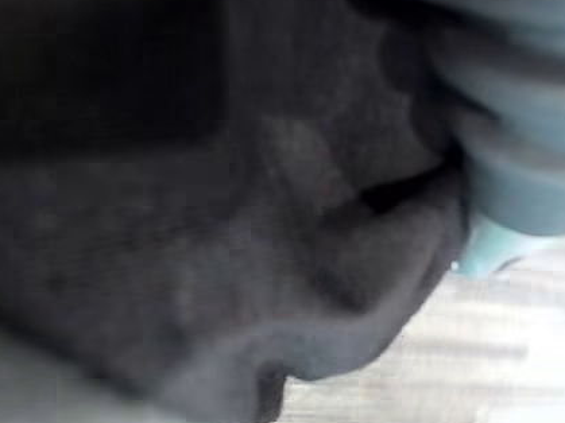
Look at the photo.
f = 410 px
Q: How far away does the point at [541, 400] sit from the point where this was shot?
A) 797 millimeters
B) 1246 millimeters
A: A) 797 millimeters
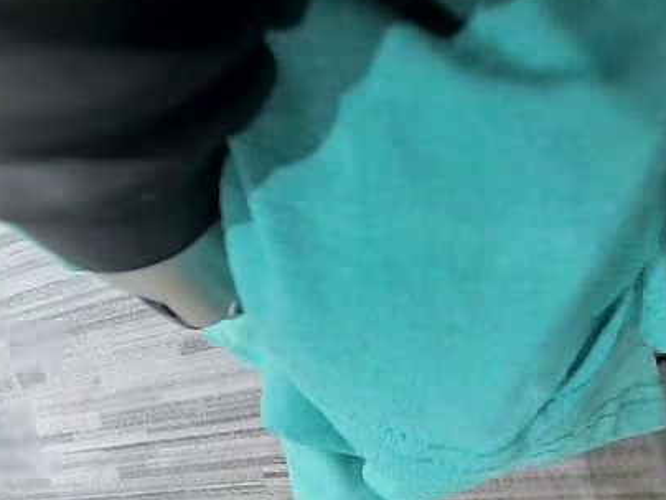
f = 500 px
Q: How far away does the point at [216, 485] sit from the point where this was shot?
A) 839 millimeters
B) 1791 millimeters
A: A) 839 millimeters
